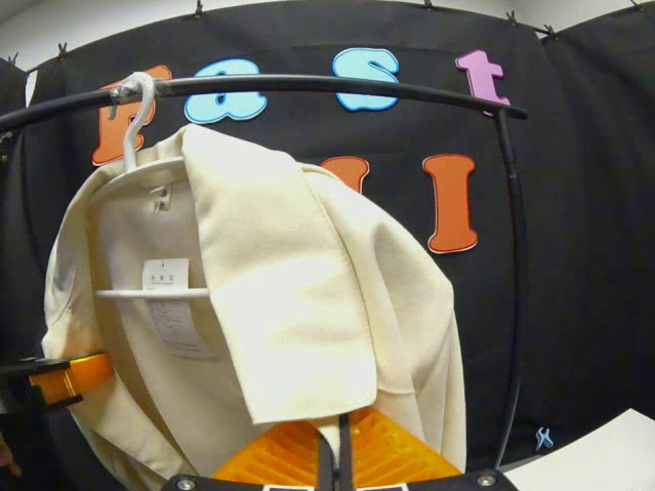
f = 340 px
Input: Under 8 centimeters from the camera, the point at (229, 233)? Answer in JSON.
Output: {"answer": false}
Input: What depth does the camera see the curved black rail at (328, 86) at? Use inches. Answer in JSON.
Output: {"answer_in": 10.6}
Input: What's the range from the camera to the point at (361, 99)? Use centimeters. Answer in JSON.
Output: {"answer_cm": 85.2}
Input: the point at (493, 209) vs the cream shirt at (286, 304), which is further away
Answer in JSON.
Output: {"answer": "point at (493, 209)"}
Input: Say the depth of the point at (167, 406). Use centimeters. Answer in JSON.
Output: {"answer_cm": 24.3}
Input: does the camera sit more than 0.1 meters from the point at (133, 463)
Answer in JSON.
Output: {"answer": true}
